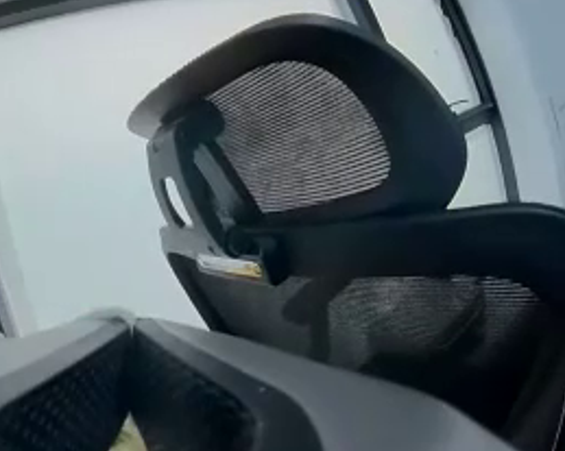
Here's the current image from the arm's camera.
how far behind the black chair @ (x=389, y=238), depth-wise, is the surface at (x=35, y=319)?

approx. 21.9 inches

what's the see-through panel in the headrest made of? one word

mesh

Give me the range from the camera to the surface at (x=25, y=347).

approx. 2.8 inches

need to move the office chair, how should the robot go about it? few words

push gently on the backrest frame

please estimate depth for the surface at (x=302, y=258)

approx. 10.7 inches

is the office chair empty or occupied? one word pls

empty

